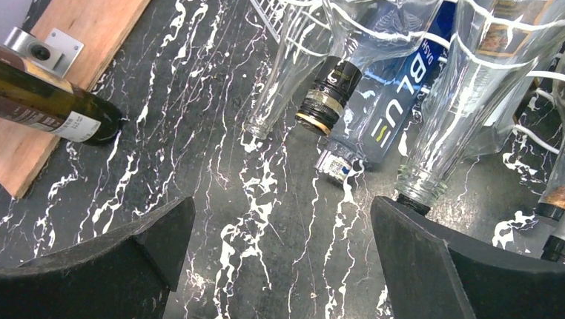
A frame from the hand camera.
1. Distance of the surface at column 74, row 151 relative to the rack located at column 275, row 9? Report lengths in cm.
Around 38.2cm, point to point.
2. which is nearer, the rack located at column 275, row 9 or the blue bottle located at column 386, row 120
The blue bottle, by the look of it.
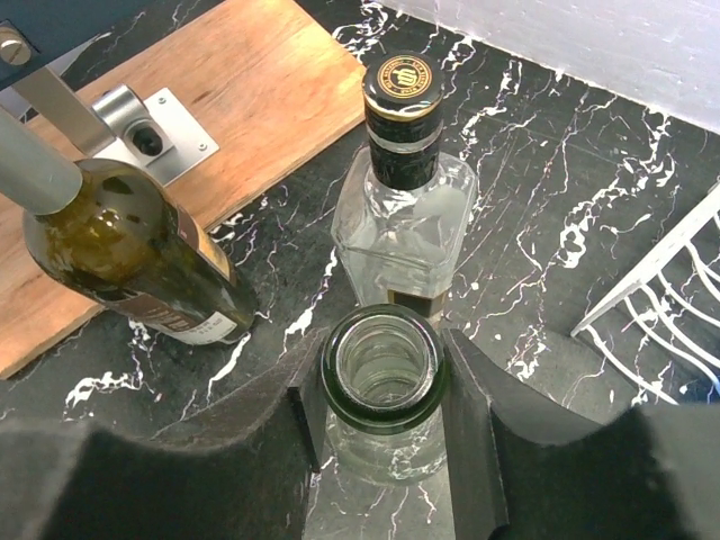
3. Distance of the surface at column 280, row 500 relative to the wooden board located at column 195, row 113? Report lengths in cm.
Around 49.1cm, point to point.
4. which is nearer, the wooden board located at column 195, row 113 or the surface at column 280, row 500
The surface at column 280, row 500, by the look of it.
